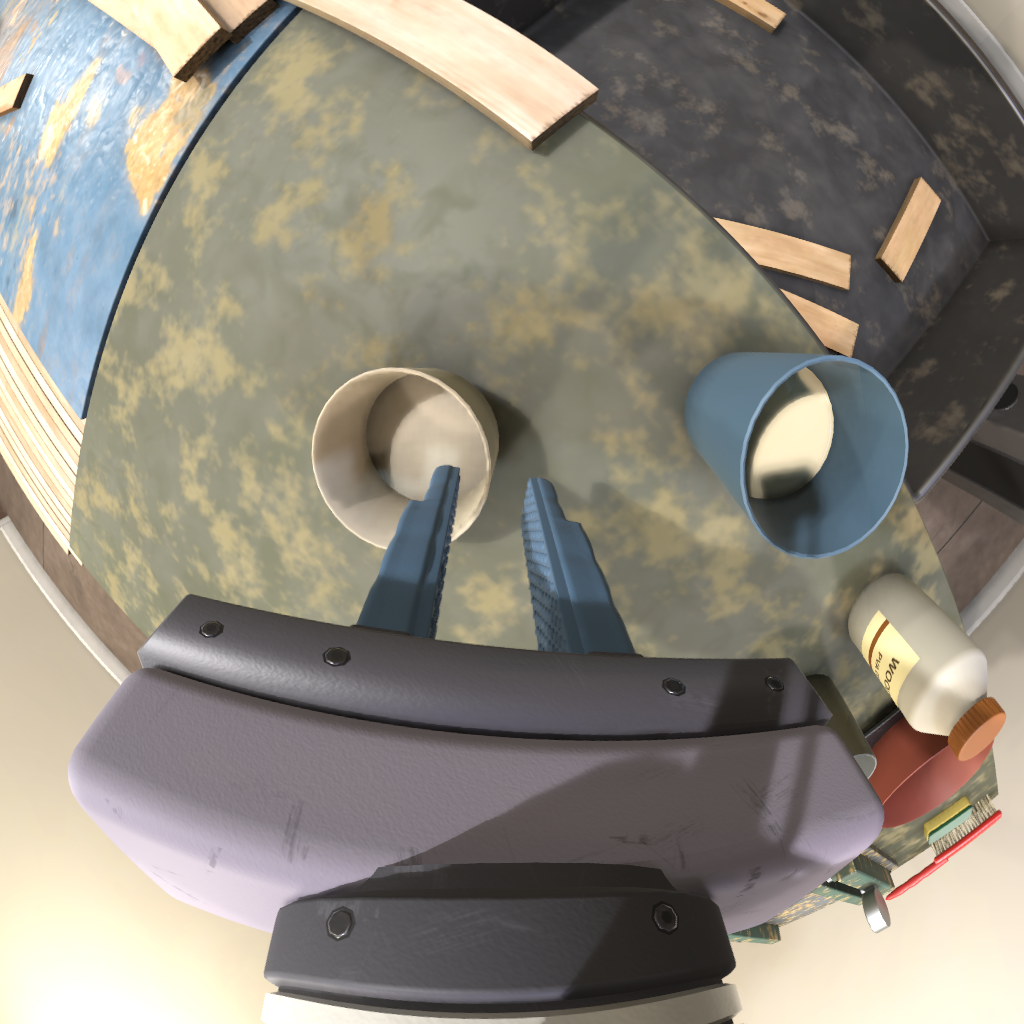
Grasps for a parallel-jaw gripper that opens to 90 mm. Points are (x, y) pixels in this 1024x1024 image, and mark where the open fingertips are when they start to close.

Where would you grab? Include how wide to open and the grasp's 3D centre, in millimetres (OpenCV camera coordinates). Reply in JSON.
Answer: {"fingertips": [[889, 204], [920, 259]], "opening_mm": 84, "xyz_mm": [515, -366, 353]}

